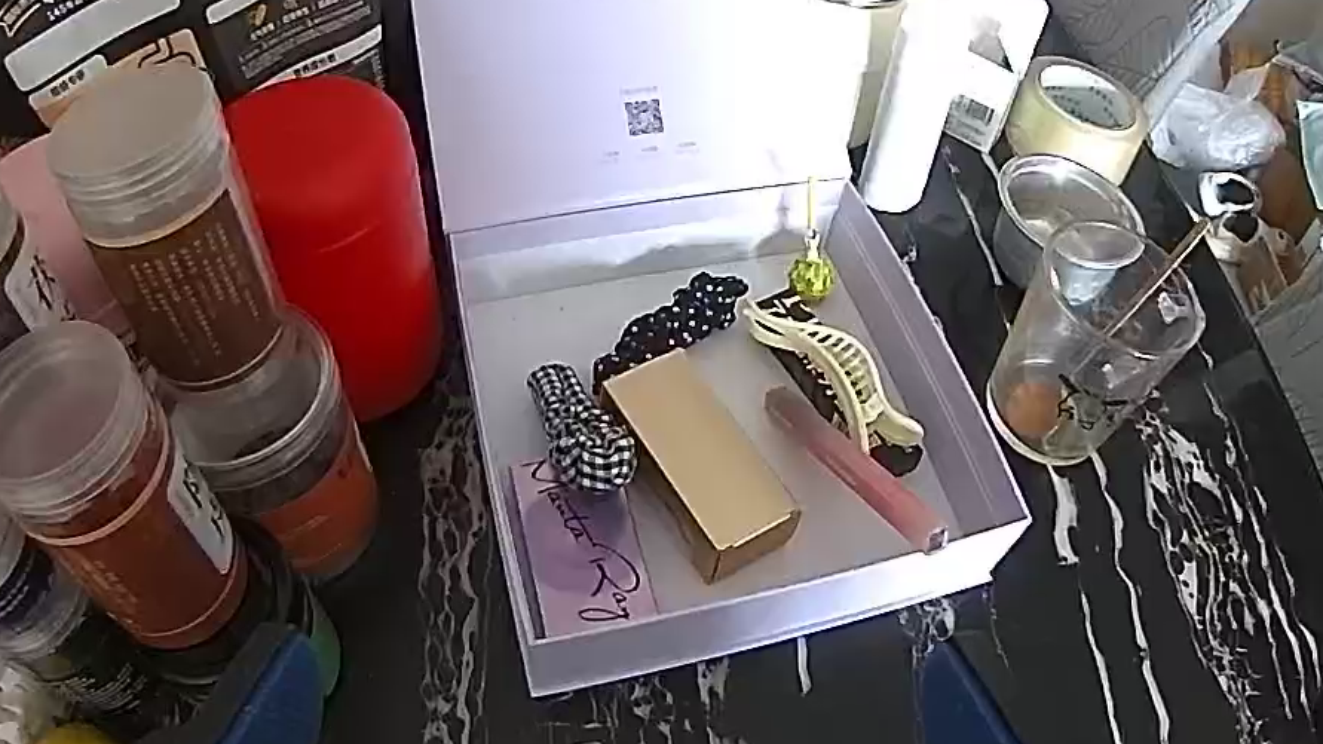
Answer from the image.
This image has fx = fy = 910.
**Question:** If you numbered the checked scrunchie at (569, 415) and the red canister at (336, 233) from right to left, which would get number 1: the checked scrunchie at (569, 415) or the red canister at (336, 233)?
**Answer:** the checked scrunchie

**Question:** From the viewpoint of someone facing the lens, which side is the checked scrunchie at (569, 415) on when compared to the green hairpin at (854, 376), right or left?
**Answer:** right

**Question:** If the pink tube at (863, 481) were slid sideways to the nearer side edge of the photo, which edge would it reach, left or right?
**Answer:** right

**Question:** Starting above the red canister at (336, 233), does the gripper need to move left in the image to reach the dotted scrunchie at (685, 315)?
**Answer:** no

